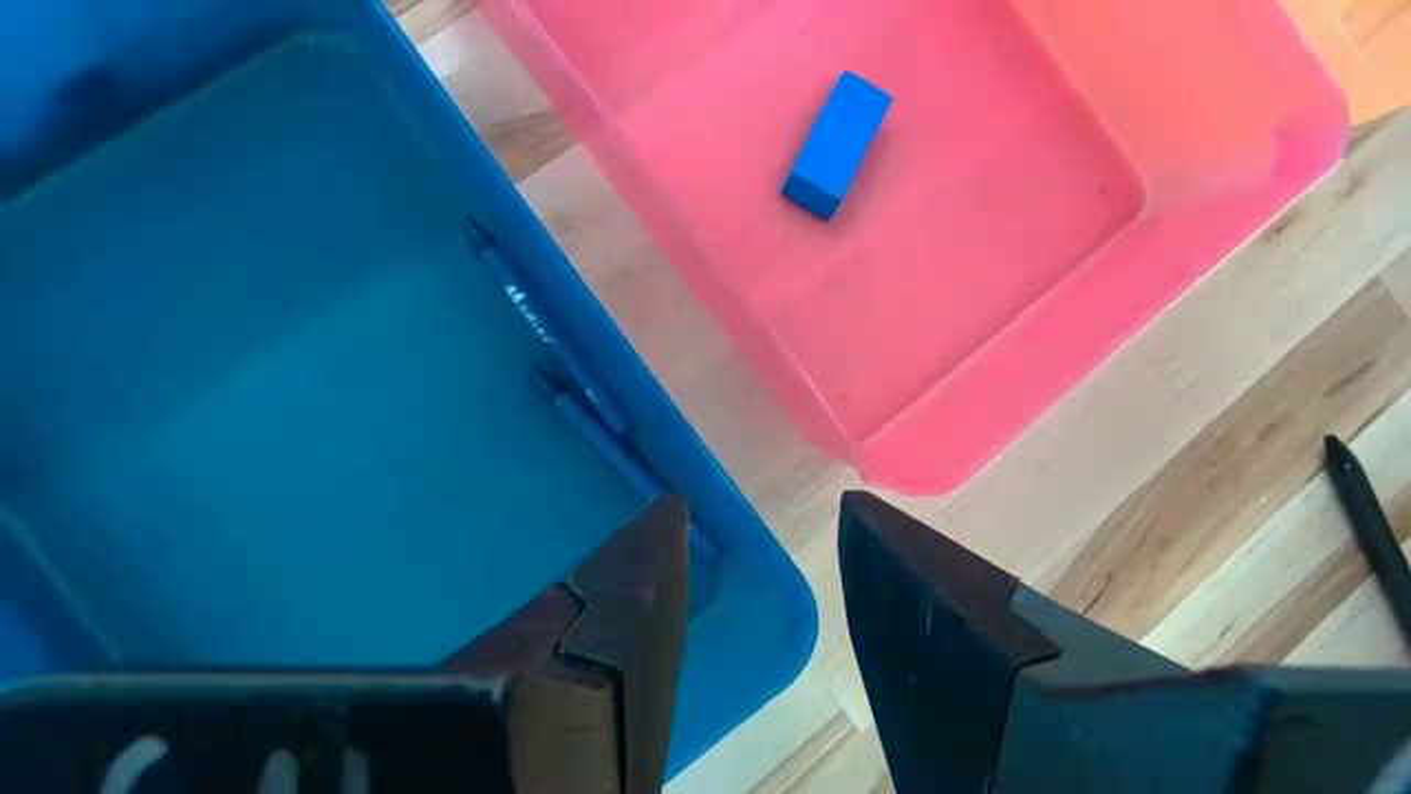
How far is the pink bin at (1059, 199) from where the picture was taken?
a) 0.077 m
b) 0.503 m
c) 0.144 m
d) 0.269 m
d) 0.269 m

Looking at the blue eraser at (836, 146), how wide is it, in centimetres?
2.1 cm

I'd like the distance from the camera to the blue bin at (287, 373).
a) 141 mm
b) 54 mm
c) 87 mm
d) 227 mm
d) 227 mm

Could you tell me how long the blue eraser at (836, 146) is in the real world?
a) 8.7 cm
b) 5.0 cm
b) 5.0 cm

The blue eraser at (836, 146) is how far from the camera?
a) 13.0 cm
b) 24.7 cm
b) 24.7 cm

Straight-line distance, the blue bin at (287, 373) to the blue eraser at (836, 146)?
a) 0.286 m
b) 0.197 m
b) 0.197 m

